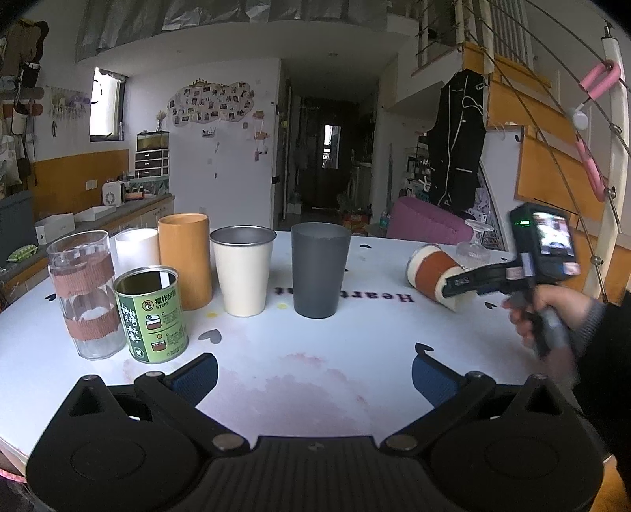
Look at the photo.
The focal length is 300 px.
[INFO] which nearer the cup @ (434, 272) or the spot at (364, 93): the cup @ (434, 272)
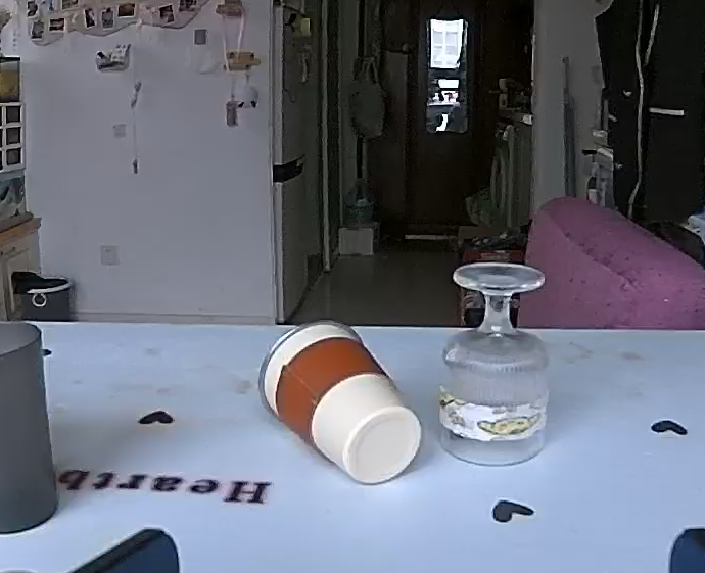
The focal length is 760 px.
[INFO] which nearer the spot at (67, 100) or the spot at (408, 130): the spot at (67, 100)
